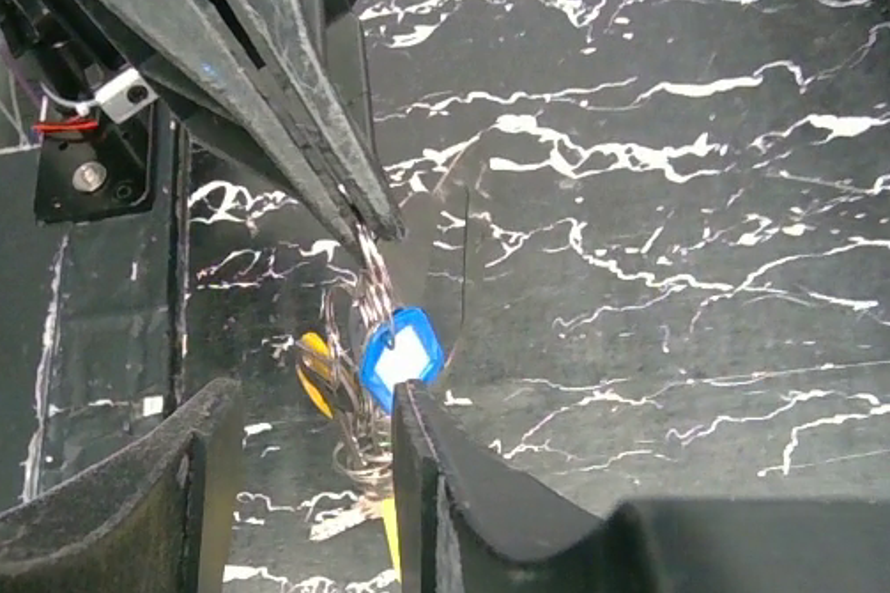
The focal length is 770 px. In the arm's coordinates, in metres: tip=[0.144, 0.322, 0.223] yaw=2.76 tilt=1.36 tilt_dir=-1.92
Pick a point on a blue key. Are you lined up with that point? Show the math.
Blue key: pixel (411, 347)
Where the gripper would land, going straight down: (405, 565)
Error right in the picture ≈ 0.019 m
Error up in the picture ≈ 0.018 m
Picture right, in the arm's axes = (cos(yaw), sin(yaw)) = (cos(2.76), sin(2.76)) = (-0.928, 0.372)
Picture up, in the arm's axes = (-sin(yaw), cos(yaw)) = (-0.372, -0.928)
Move = error right × picture right + error up × picture up = 0.019 × (-0.928, 0.372) + 0.018 × (-0.372, -0.928) = (-0.024, -0.010) m
Goal = tip + move = (0.144, 0.322) + (-0.024, -0.010) = (0.120, 0.312) m
Length of the move = √((-0.024)² + (-0.010)²) = 0.026 m
Lined up (within 0.02 m)? 0.026 ≥ 0.02, so no
